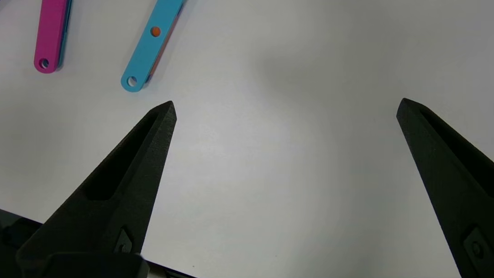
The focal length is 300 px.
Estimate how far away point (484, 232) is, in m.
0.074
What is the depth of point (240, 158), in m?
0.291
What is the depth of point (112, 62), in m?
0.282
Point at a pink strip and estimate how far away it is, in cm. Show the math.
Pixel: (47, 44)
Edge pixels: (40, 11), (66, 14)
Apparent span = √((66 − 40)² + (14 − 11)²) = 26 px
Real span ≈ 2.3 cm
Depth = focal length × real span ÷ apparent span = 300 × 2.3 ÷ 26 = 26.5 cm
